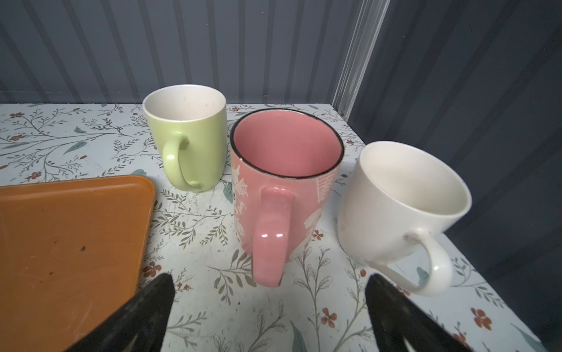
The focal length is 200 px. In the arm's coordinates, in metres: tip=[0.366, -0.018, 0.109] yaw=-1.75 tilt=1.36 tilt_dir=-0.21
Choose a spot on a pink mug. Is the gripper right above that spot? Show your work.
Pink mug: pixel (283, 182)
Where the gripper would land: (260, 343)
Gap right in the image ~ 0.003 m
Gap up in the image ~ 0.048 m
Image right, in the arm's axes = (cos(yaw), sin(yaw)) = (cos(-1.75), sin(-1.75)) = (-0.178, -0.984)
Image up, in the arm's axes = (-sin(yaw), cos(yaw)) = (0.984, -0.178)
Move = gap right * image right + gap up * image up = 0.003 * (-0.178, -0.984) + 0.048 * (0.984, -0.178) = (0.047, -0.011) m
Goal = tip + move = (0.366, -0.018) + (0.047, -0.011) = (0.413, -0.029) m
Length of the move = sqrt(0.047**2 + (-0.011)**2) = 0.048 m
Lined up (within 0.02 m)? 0.048 >= 0.02, so no
